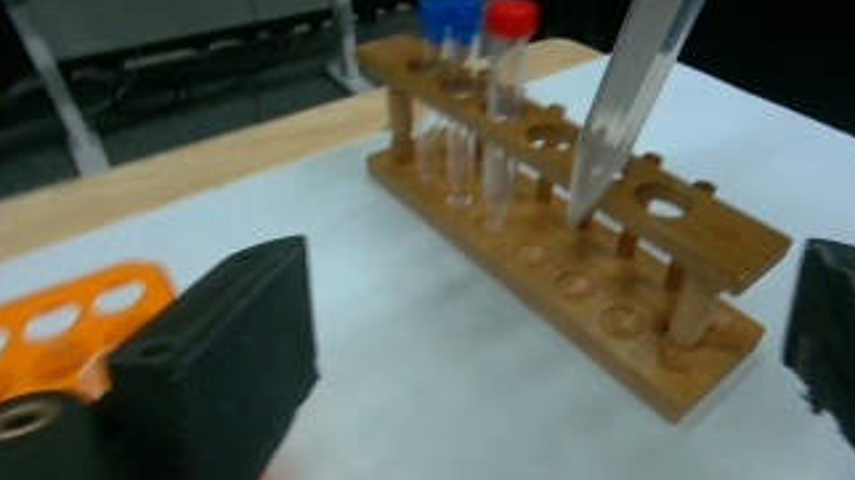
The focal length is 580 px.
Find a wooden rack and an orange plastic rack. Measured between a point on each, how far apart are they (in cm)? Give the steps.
Wooden rack: pixel (627, 277), depth ≈ 28.9 cm
Orange plastic rack: pixel (30, 346), depth ≈ 20.2 cm
Offset in the image plane ≈ 23.1 cm
Depth offset = 28.9 - 20.2 = 8.7 cm
Distance = √(offset in the image plane² + depth offset²) = √(23.1² + 8.7²) = 24.7 cm
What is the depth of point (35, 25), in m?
1.291
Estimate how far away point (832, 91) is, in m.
0.858
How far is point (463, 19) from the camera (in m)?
0.268
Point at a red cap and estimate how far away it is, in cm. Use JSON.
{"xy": [511, 11], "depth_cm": 23.9}
